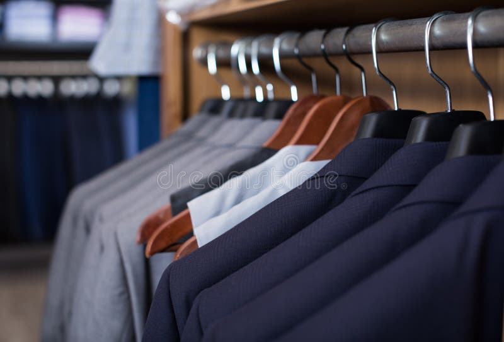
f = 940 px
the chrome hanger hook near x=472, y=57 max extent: 10.1 cm
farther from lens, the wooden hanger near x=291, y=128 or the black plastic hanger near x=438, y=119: the wooden hanger
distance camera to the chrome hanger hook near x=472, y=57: 86.6 cm
